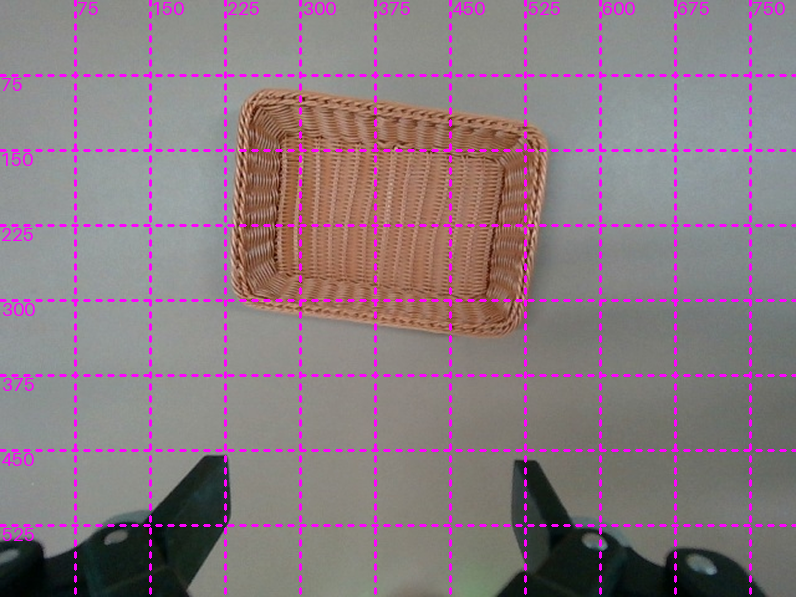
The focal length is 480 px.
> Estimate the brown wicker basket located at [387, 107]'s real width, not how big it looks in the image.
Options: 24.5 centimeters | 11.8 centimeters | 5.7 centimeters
24.5 centimeters
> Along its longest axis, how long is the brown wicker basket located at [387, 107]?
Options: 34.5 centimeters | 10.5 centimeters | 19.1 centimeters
34.5 centimeters
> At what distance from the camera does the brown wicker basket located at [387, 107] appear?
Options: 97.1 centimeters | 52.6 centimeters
52.6 centimeters
